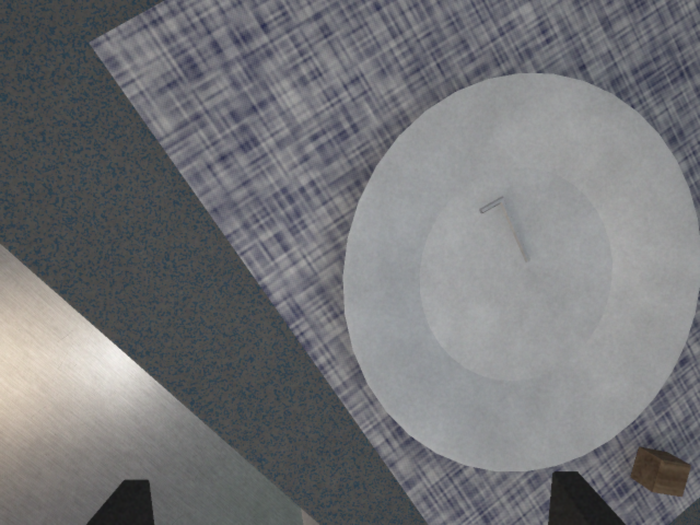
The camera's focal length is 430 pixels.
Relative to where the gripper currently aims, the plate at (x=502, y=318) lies 0.094 m right and 0.004 m up.
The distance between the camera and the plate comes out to 0.264 m.
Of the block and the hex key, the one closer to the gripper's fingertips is the hex key.
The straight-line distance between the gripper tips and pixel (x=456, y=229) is 0.172 m.
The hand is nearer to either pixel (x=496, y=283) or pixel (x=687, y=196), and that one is pixel (x=496, y=283).
